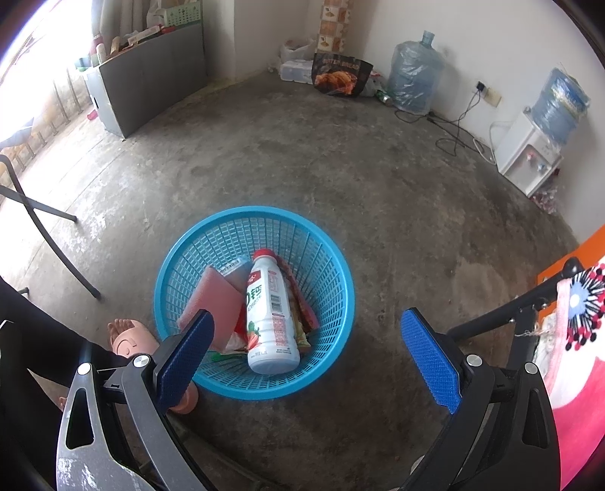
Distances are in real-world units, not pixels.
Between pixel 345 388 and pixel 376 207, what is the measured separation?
1.495 ft

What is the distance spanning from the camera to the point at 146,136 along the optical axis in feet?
2.304

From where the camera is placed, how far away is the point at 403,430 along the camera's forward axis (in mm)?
340

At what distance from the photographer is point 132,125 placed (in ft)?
2.298

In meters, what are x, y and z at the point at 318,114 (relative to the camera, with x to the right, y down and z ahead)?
(0.036, -0.542, 0.822)

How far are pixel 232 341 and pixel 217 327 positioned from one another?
0.033 metres

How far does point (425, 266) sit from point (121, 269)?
2.518ft

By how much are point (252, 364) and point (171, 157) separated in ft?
2.344

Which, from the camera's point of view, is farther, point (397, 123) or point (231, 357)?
point (397, 123)

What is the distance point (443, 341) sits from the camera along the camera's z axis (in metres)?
0.077

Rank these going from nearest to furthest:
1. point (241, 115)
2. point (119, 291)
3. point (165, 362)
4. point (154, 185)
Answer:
point (165, 362)
point (119, 291)
point (154, 185)
point (241, 115)

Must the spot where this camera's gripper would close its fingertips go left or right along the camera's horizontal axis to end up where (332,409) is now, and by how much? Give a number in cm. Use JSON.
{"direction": "right", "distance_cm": 4.3}

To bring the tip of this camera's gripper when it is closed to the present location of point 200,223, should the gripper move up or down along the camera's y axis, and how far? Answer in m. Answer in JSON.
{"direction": "up", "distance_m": 0.071}

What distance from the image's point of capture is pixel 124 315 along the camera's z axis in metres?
0.392

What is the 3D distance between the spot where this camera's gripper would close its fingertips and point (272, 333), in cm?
14.0

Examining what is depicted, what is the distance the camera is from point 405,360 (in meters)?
0.418

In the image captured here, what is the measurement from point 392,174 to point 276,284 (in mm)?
571

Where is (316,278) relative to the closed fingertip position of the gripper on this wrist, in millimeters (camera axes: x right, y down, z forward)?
(10, 7, 219)

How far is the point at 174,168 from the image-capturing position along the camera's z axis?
0.613 metres

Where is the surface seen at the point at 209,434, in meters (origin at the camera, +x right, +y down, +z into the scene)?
(-0.188, 0.350, 0.304)

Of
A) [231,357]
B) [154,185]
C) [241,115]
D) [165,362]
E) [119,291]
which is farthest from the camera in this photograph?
[241,115]

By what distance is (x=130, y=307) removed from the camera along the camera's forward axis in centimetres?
40.4

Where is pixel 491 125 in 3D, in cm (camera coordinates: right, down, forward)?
(102.1, -69.4, 86.1)

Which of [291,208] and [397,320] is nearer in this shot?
[397,320]

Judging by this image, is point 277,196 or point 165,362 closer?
point 165,362

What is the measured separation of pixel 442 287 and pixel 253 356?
18.95 inches

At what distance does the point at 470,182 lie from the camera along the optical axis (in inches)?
29.58
